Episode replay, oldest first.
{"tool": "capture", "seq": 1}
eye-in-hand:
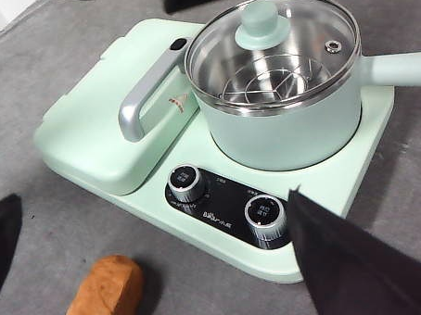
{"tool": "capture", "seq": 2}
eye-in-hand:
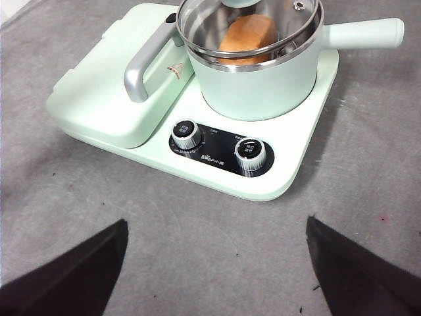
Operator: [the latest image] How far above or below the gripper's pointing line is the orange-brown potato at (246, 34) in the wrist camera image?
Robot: Up 0.079 m
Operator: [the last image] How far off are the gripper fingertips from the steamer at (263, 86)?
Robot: 0.225 m
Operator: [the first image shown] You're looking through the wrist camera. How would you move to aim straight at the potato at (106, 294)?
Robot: Left 0.044 m; down 0.227 m
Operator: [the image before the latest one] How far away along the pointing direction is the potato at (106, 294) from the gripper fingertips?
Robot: 0.191 m
